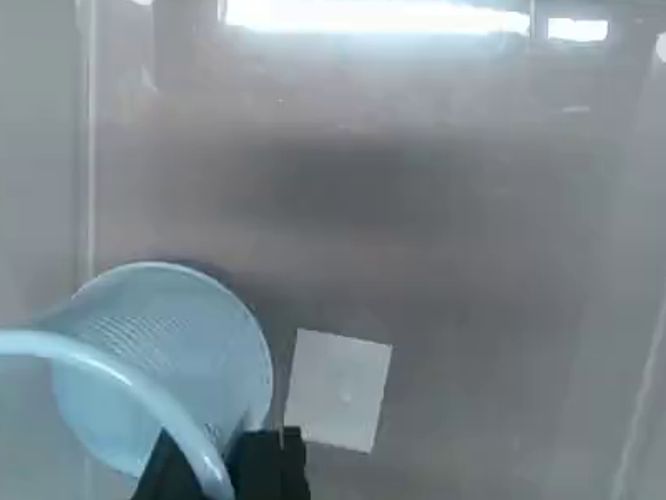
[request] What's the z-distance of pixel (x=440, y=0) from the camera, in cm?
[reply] 21.1 cm
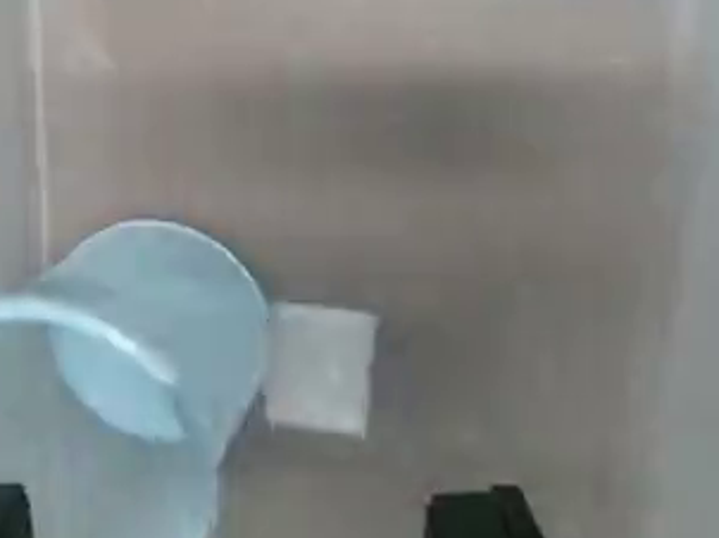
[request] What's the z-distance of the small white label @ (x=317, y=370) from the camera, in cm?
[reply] 32.3 cm
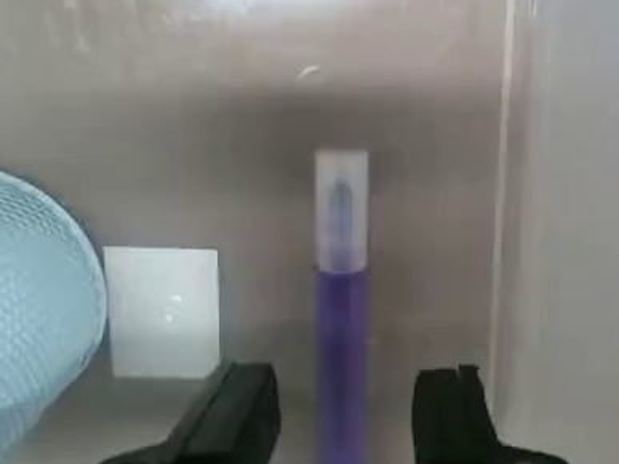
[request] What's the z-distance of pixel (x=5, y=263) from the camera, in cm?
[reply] 16.8 cm
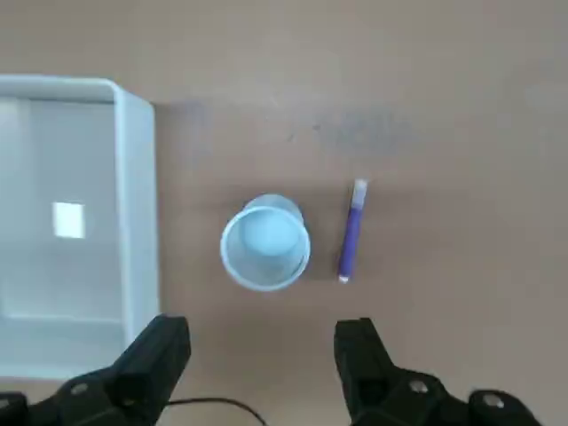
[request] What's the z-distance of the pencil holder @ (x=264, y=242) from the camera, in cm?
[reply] 44.4 cm
